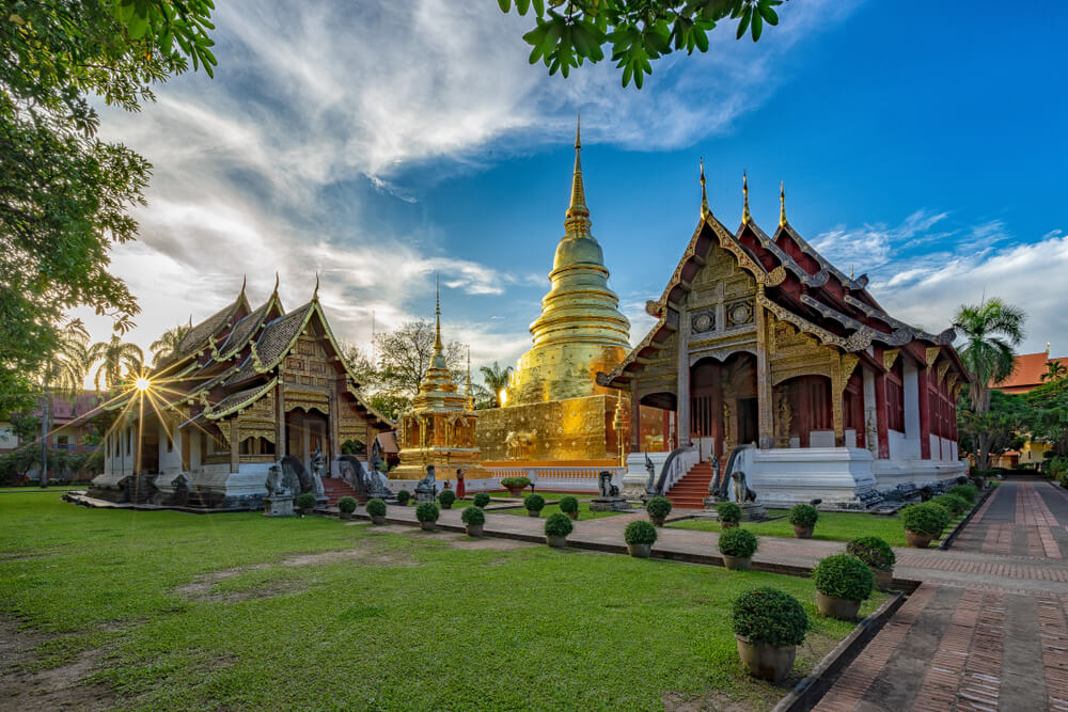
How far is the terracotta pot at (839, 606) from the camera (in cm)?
514.8
